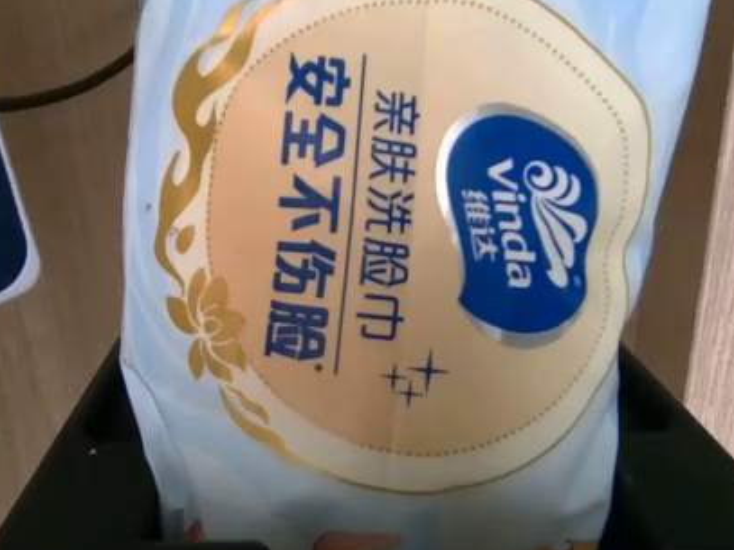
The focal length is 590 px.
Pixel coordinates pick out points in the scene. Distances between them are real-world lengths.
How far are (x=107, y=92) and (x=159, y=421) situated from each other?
0.220m

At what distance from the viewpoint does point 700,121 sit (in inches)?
8.10

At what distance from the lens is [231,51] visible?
0.073 meters

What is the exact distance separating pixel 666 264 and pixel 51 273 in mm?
239

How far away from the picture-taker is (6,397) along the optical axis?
214 mm

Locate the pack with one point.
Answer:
(390, 275)

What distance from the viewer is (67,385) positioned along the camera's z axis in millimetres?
245

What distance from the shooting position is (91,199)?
249 millimetres

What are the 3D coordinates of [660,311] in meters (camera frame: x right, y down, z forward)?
(0.108, 0.014, 0.231)

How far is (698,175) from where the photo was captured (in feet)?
0.692

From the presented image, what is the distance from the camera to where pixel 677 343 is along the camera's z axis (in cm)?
22.8

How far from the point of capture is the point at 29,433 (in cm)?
22.7

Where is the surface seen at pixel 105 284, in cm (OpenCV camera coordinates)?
(-12.1, 0.4, 26.1)

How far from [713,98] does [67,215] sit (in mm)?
240
